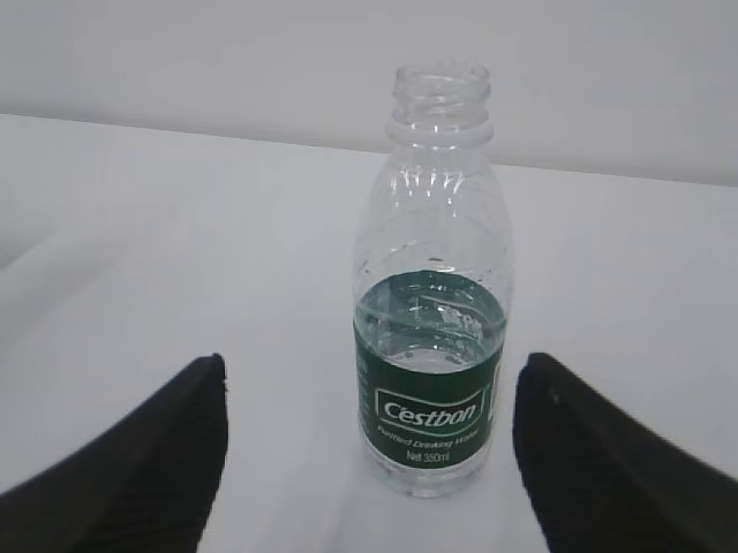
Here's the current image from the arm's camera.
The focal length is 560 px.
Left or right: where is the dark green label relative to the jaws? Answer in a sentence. Measured against the claw, the dark green label lies right.
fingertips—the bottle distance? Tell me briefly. Measured from the fingertips, the bottle is 3 inches away.
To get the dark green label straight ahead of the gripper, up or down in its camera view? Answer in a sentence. In the gripper's camera frame, the direction toward the dark green label is down.
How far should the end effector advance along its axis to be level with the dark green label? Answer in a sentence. The along-axis distance from the fingertips to the dark green label works out to 3 inches.
